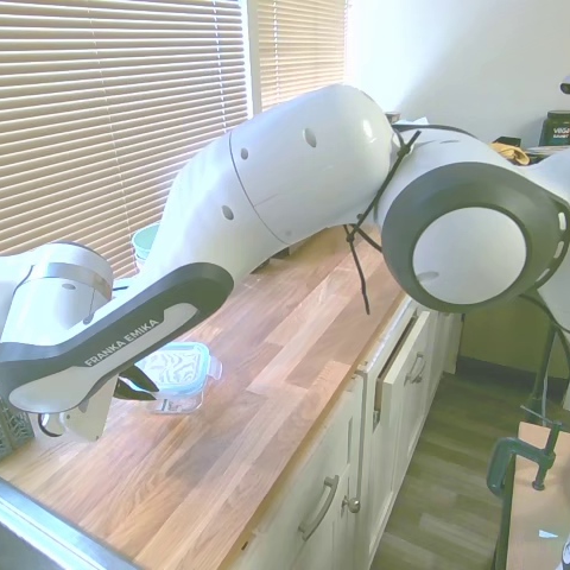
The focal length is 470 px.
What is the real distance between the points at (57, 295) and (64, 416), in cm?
19.5
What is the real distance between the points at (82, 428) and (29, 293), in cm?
22.0
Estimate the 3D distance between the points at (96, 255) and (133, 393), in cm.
26.9
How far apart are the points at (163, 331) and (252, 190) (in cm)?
14.4
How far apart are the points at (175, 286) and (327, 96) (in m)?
0.184
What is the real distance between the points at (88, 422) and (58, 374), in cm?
21.7
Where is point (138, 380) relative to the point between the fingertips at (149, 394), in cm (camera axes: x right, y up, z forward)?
-0.8, 2.9, -3.3
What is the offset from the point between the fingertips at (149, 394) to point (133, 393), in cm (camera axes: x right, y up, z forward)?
-1.2, 1.2, -4.5
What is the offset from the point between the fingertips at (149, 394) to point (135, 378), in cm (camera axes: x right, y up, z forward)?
-1.1, 3.4, -3.7
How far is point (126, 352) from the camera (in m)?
0.411
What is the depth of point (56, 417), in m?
0.564
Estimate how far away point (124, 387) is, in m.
0.676
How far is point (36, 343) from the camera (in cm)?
41.8
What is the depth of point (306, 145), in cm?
33.9
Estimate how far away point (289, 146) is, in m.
0.343
